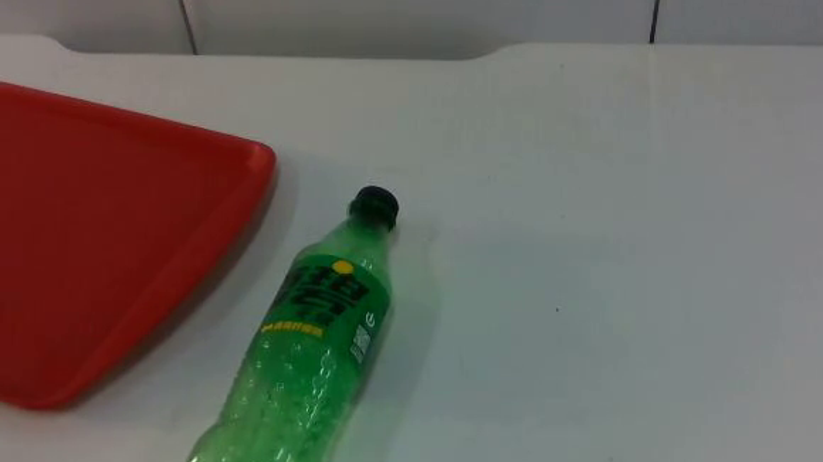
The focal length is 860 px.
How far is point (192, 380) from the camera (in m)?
0.51
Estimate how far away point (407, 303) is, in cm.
53.9
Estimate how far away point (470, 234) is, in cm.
57.9
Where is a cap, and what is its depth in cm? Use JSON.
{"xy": [373, 203], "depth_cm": 54.4}
